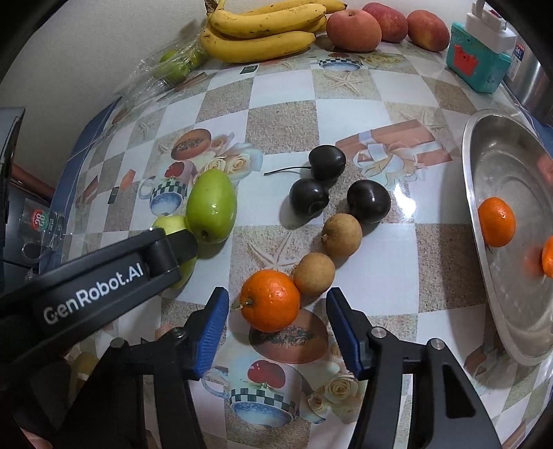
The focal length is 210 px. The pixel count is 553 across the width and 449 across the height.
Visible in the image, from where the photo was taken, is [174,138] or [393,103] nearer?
[393,103]

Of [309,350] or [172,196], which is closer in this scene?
[309,350]

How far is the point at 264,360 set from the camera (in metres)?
0.128

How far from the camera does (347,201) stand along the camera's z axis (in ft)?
0.428

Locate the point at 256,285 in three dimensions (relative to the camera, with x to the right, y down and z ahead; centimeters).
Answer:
(-1.0, 2.6, 11.2)

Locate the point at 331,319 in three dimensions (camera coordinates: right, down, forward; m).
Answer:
(0.030, 0.044, 0.104)

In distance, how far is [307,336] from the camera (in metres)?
0.126

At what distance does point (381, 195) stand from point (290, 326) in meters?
0.102

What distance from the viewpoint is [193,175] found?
183mm

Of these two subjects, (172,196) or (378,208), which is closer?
(378,208)

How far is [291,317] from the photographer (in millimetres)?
110

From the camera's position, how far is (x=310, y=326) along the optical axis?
128 mm

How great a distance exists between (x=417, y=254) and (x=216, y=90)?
275 millimetres

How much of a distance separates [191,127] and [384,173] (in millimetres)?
204

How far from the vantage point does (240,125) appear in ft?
0.601

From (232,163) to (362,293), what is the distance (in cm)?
14.6

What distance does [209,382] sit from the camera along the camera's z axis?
131 mm
